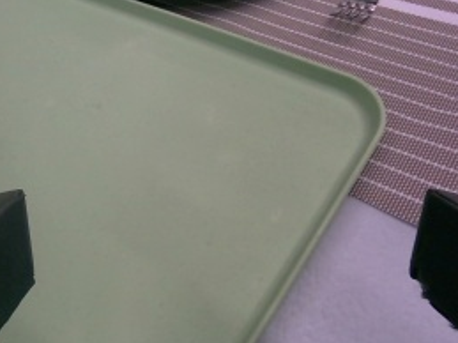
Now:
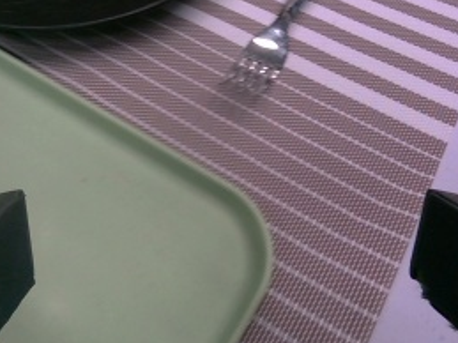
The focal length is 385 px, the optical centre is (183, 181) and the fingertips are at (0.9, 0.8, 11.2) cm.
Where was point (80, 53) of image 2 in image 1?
[215, 12]
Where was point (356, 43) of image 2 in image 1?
out of view
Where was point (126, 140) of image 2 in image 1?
[261, 58]
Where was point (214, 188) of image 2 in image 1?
[335, 79]
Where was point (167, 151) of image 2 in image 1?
[294, 60]
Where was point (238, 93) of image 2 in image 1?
[342, 26]
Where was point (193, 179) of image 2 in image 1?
[316, 77]
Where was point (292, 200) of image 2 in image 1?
[394, 90]
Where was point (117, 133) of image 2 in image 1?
[254, 54]
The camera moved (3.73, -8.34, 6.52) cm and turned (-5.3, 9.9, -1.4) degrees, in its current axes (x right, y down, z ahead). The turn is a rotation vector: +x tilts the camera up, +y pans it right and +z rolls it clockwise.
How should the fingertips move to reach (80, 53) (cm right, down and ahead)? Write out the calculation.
Same point in image 1: (215, 12)
Lens distortion: small
Without the rotation = (215, 12) rotated by (5.3, -9.9, 1.4) degrees = (153, -32)
Parallax in y = -32 - 53 = -85 px
Pixels from centre = -32 - 181 = -213 px
Depth = (focal length * move down - pixels from centre * move ahead) / parallax = (385 * (-8.34) - (-213) * 6.52) / (-85) = (-3210.9 - (-1388.76)) / (-85) = -1822.14 / (-85) = 21.4 cm
Right of the camera = (x - centre x) * depth / focal length = (80 - 183) * 21.4 / 385 = -5.7 cm
Down from the camera = (y - centre y) * depth / focal length = (53 - 181) * 21.4 / 385 = -7.1 cm
Offset = (right, down, depth) - fingertips = (-5.7, -7.1, 21.4) - (0.9, 0.8, 11.2) = (-6.6, -7.9, 10.2) cm
Between the fingers? no
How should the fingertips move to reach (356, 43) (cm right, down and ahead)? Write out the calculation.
Same point in image 1: out of view, so can't triangulate
Estimated depth: about 22.0 cm
Right of the camera = (x - centre x) * depth / focal length = (356 - 183) * 22.0 / 385 = 9.9 cm
Down from the camera = (y - centre y) * depth / focal length = (43 - 181) * 22.0 / 385 = -7.9 cm
Offset = (right, down, depth) - fingertips = (9.9, -7.9, 22.0) - (0.9, 0.8, 11.2) = (9.0, -8.7, 10.8) cm
Between the fingers? no
